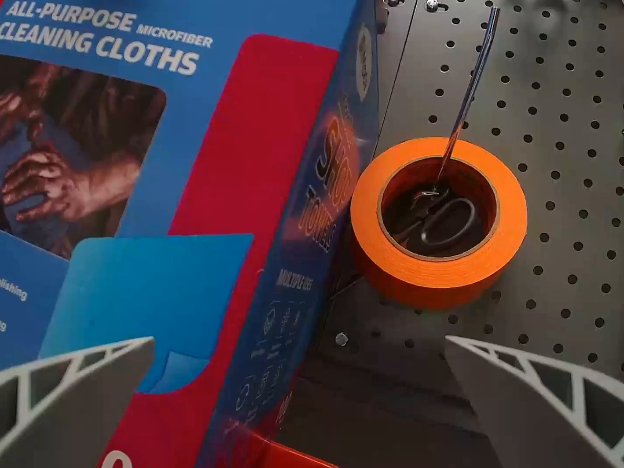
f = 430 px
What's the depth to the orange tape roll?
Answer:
Roughly 256 millimetres
